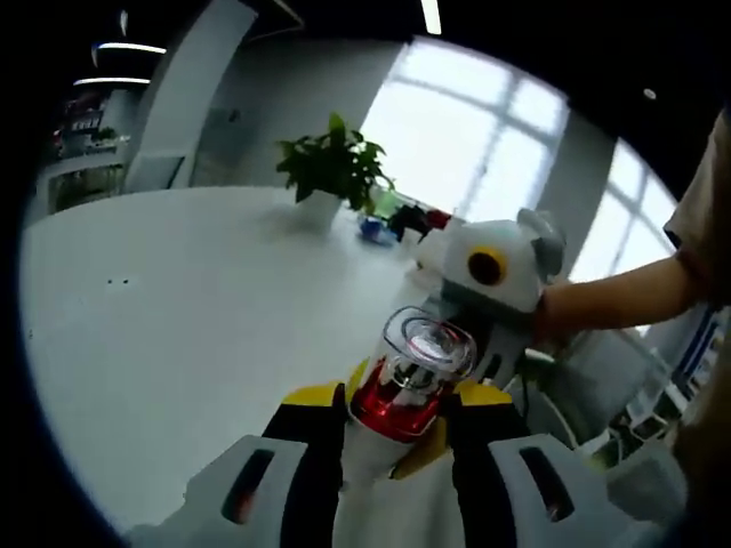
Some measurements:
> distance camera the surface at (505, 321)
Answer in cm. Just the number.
16.4
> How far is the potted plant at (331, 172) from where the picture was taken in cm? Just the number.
65.7
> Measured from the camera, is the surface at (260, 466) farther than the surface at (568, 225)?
No
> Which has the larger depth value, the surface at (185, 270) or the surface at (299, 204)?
surface at (299, 204)
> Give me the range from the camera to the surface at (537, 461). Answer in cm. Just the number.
4.5
